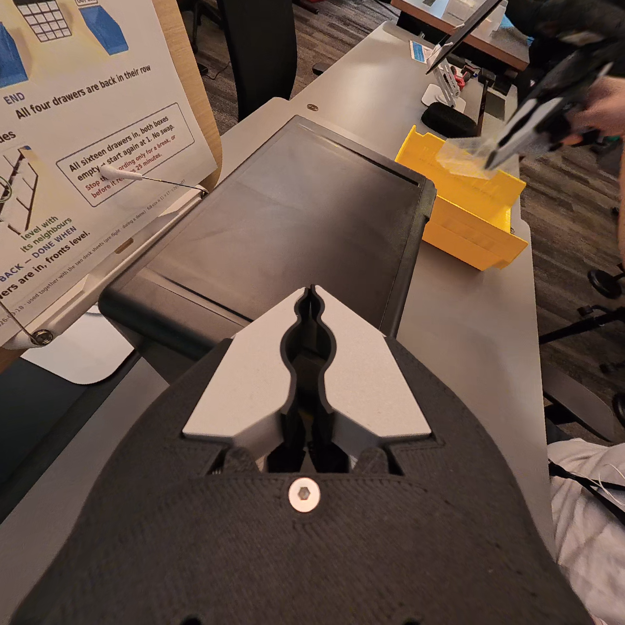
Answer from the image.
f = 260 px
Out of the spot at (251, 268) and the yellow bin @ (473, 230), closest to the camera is the spot at (251, 268).
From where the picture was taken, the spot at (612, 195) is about 272.3 centimeters away.
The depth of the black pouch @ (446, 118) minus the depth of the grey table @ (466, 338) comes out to 40.8 centimeters.
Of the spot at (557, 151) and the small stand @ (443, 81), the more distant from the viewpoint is the spot at (557, 151).
